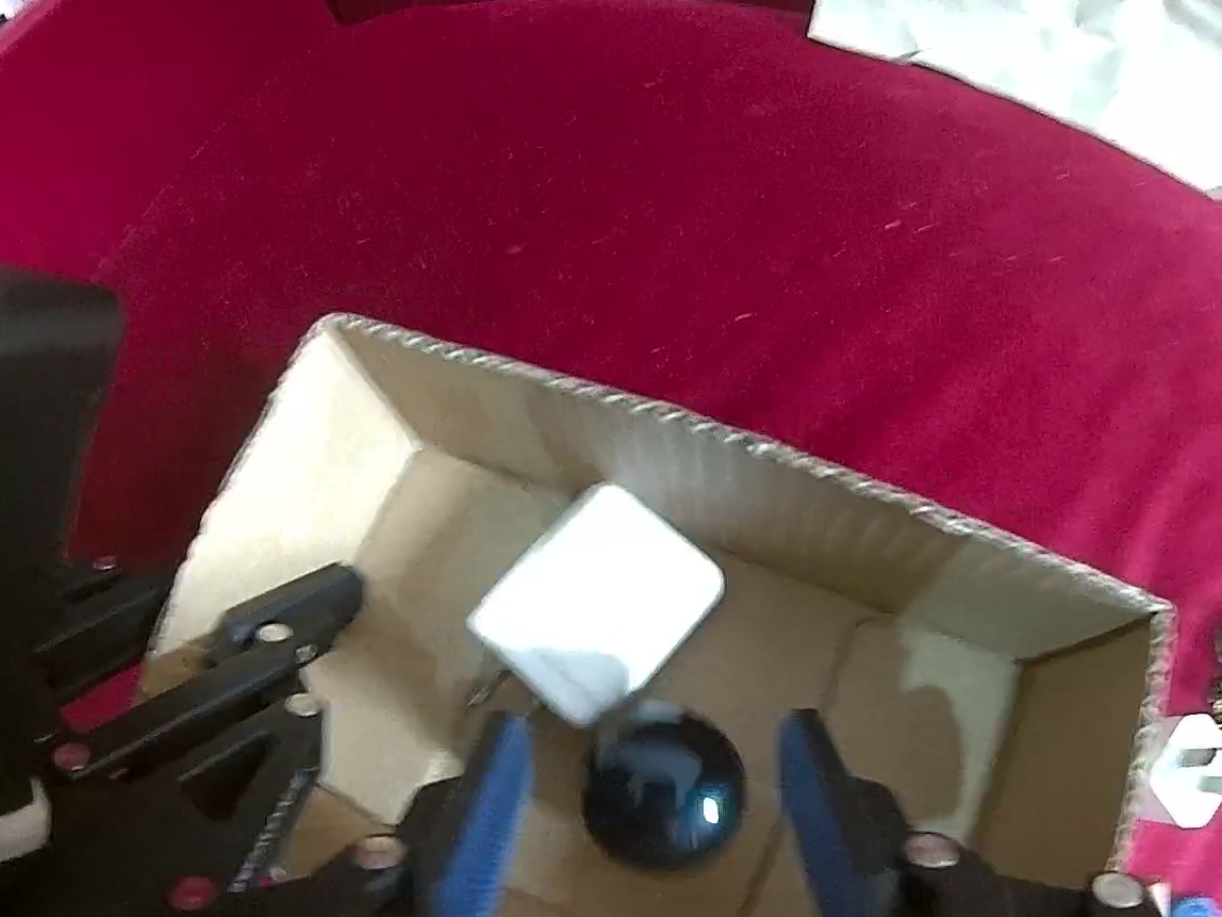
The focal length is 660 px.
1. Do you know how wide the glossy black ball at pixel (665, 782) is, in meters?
0.033 meters
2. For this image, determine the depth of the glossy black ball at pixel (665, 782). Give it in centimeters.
12.5 centimeters
